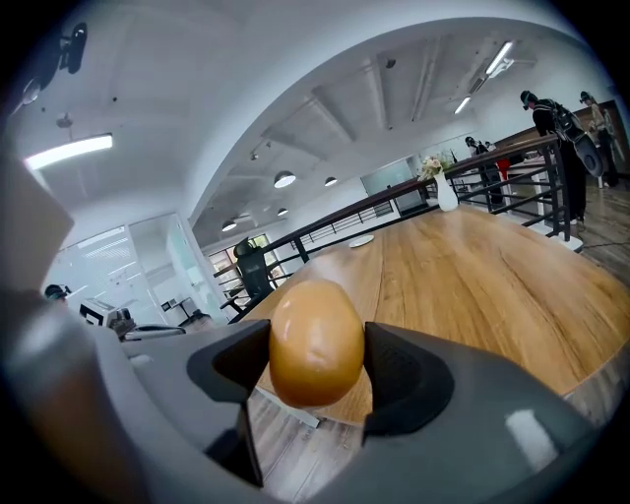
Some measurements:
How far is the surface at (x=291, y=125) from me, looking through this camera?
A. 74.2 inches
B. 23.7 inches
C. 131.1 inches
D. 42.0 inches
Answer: C
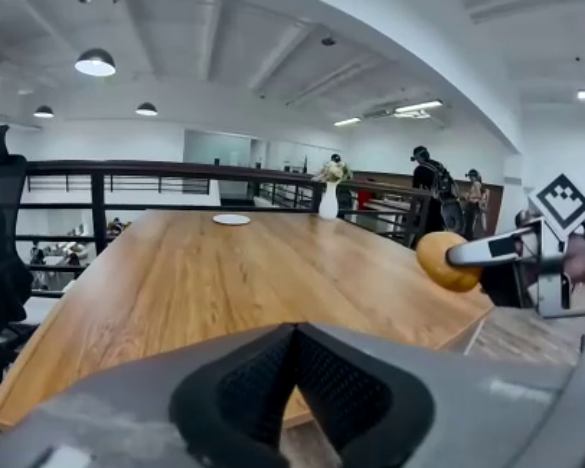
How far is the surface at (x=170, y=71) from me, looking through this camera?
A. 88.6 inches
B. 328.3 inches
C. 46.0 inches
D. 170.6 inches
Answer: D
